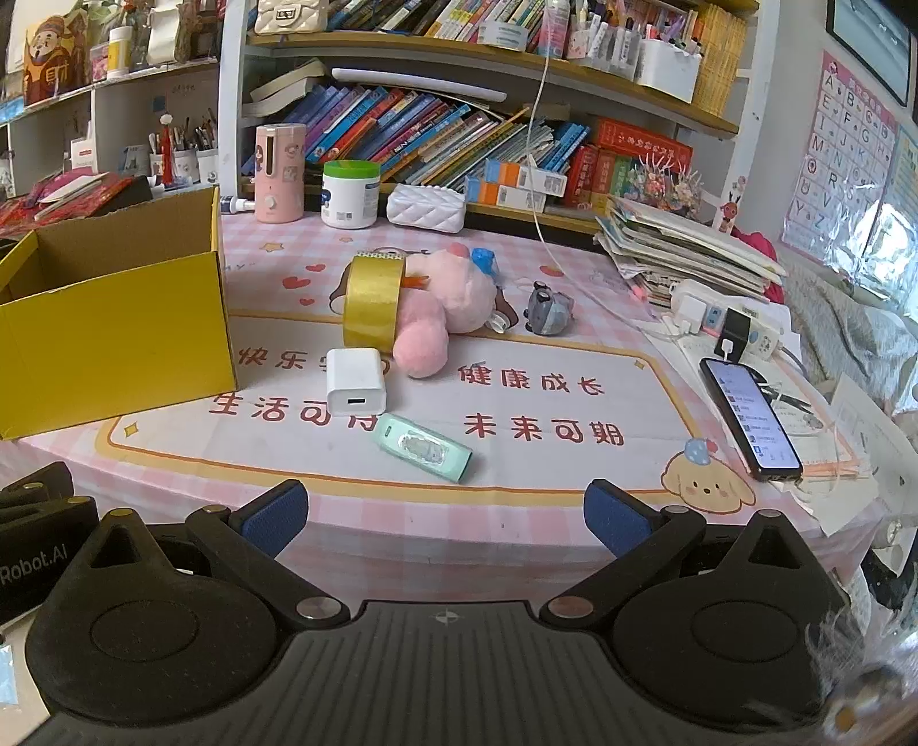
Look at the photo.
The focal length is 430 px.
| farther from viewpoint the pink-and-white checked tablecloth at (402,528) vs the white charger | white charger |
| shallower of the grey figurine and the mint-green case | mint-green case |
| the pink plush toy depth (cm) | 36.7 |
